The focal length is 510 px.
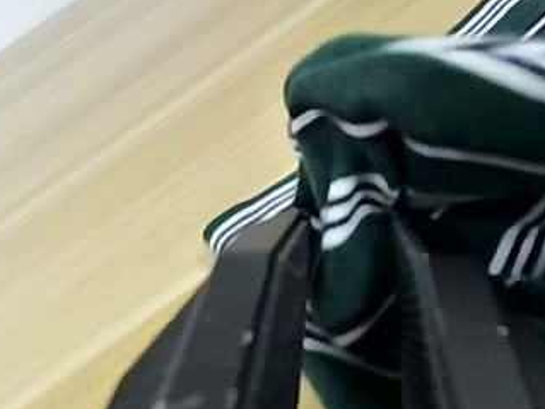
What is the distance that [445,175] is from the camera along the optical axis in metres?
0.083

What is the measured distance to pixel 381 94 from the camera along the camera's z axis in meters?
0.078

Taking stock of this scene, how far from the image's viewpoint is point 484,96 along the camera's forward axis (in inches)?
2.71

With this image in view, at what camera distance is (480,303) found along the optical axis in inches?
2.37

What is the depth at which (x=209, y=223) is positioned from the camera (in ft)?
0.571

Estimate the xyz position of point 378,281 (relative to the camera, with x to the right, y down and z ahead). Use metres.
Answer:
(0.018, 0.013, 0.087)

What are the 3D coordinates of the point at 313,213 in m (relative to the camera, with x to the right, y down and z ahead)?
(0.008, 0.002, 0.094)

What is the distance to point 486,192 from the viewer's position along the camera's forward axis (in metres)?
0.083

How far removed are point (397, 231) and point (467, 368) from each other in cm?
2.9

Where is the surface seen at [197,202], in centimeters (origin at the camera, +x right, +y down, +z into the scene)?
(-2.6, -0.1, 18.6)

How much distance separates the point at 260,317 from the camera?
0.207 feet

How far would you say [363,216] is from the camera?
85 mm

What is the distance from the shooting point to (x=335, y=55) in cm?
8.5
